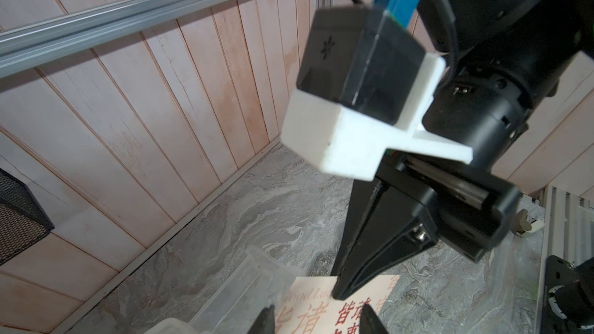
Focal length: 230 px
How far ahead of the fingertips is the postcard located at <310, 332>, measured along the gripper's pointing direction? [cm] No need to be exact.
Moving straight along its axis, the tool tip reaches the level of the postcard located at <310, 332> after 2 centimetres.

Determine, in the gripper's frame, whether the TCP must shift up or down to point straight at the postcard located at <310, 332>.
For pointing at the postcard located at <310, 332>, the required vertical shift in the tool frame is down.

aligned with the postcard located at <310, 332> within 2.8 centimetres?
No

